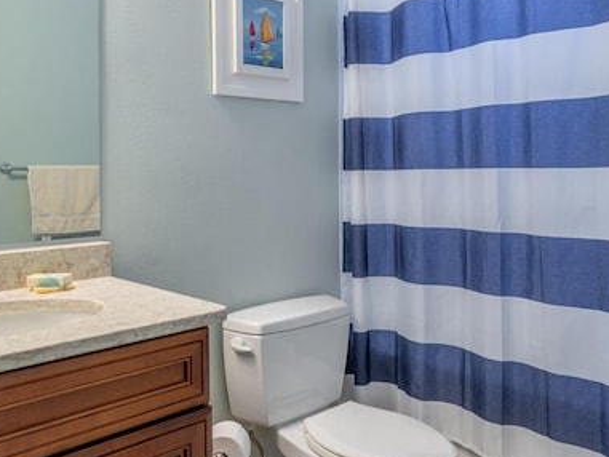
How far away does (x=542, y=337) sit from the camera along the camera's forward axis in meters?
1.70

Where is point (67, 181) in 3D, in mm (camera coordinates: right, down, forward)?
(-640, -127, 1421)

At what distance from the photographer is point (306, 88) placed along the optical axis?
2013 millimetres

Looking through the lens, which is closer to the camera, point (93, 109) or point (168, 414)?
point (168, 414)

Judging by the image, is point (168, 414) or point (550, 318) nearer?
point (168, 414)

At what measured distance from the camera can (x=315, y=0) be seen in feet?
6.63

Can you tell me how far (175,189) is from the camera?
164 centimetres

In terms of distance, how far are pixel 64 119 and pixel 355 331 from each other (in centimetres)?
131

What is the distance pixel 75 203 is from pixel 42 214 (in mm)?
93

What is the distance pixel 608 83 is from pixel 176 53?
1218 millimetres

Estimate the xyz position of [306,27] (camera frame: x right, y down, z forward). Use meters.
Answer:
(0.00, -0.75, 2.00)

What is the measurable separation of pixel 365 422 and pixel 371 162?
92 centimetres

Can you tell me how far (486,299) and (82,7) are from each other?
1489mm

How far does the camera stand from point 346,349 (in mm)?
1949

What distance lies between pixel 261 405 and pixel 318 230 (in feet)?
2.29

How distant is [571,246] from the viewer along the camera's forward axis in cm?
163

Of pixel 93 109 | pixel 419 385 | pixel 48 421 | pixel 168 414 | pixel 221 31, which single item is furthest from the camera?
pixel 419 385

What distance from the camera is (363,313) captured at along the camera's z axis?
213 centimetres

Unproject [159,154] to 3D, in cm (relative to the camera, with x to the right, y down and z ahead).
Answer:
(-44, -22, 160)

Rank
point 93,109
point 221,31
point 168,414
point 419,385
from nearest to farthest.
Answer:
1. point 168,414
2. point 93,109
3. point 221,31
4. point 419,385

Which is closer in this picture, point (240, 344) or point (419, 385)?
point (240, 344)

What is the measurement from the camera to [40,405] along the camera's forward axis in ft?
2.91

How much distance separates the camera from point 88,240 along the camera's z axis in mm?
1464
